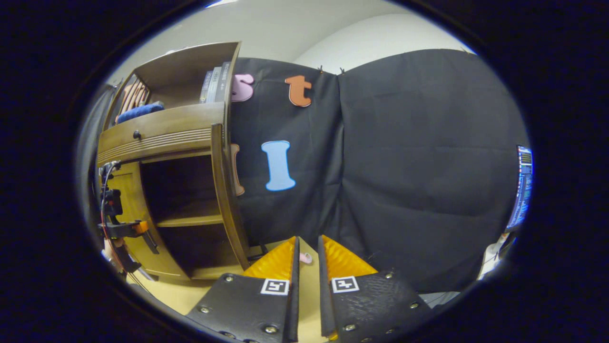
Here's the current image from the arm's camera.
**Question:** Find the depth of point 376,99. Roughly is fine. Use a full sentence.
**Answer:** The distance from the camera to point 376,99 is 704mm.

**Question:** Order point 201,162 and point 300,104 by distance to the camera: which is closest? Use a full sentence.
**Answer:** Between point 201,162 and point 300,104, the one closer to the camera is point 201,162.

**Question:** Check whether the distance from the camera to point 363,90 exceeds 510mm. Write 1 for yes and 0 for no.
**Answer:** 1

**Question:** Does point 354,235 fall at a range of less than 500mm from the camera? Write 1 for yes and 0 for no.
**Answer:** 0

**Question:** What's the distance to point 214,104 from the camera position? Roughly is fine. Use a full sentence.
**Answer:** Looking through the camera, point 214,104 is about 315mm away.

